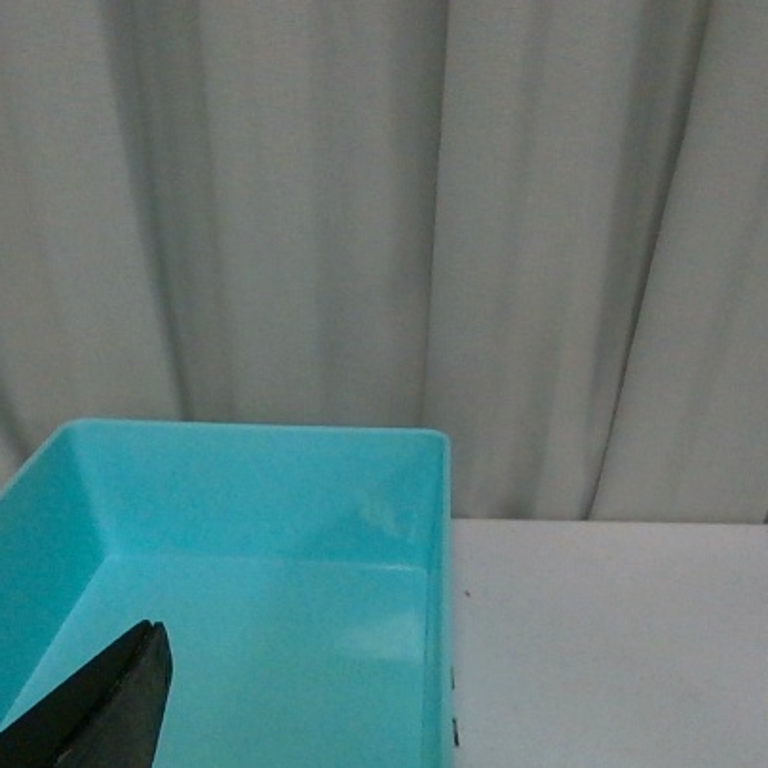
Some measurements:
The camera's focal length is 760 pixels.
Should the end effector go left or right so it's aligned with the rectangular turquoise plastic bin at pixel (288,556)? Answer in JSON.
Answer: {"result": "left"}
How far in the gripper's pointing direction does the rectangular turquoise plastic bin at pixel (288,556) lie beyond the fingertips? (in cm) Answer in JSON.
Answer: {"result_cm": 33.8}
